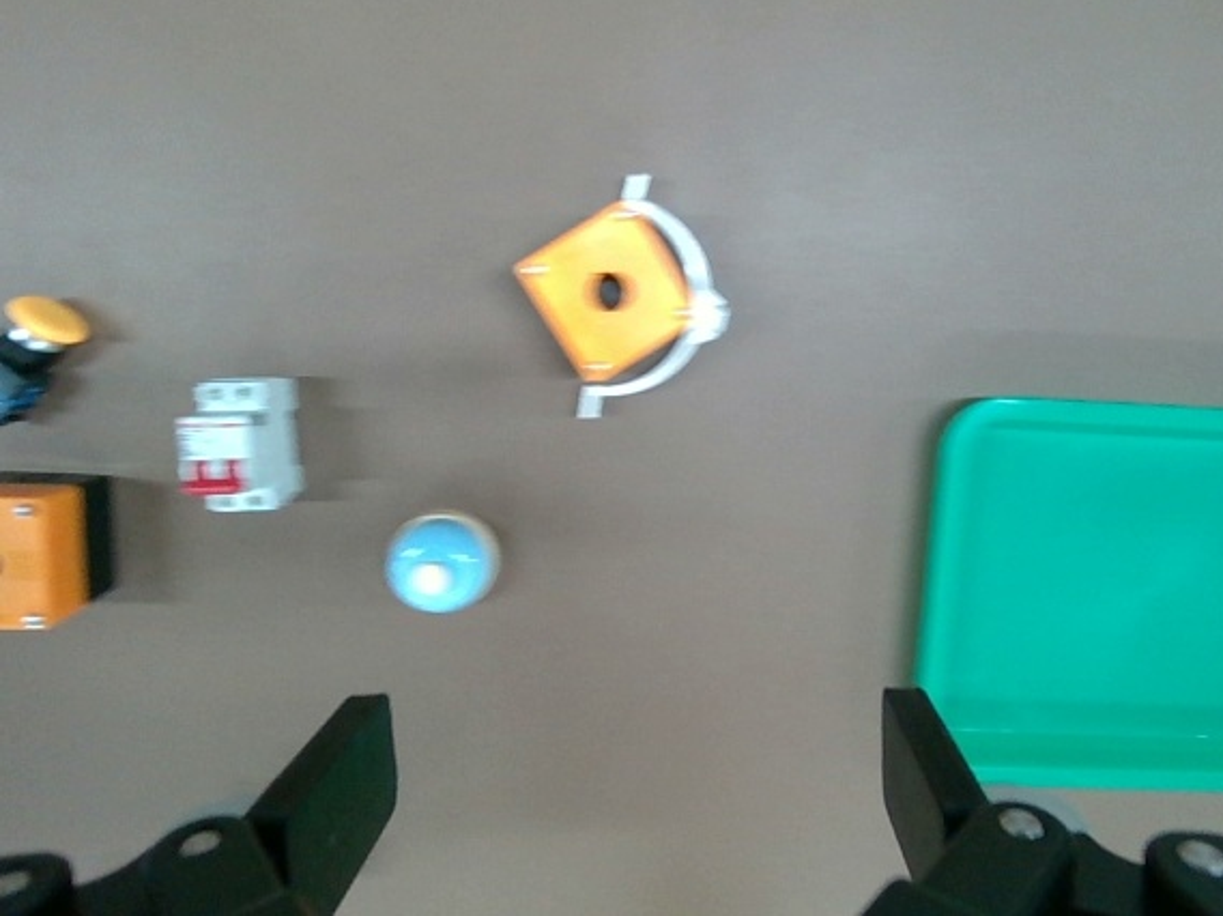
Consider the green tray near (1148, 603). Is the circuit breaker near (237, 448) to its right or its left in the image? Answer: Left.
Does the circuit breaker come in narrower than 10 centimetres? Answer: Yes.
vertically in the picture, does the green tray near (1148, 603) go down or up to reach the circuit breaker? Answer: Up.
